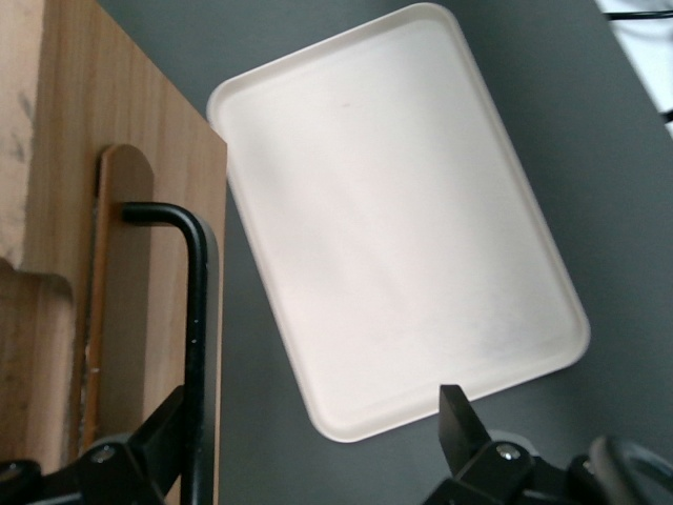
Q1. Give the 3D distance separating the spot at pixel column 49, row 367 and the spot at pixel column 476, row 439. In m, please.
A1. 0.128

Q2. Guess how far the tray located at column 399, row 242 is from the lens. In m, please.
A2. 0.396

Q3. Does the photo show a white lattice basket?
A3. no

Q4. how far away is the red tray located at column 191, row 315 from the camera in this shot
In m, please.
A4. can't see any red tray

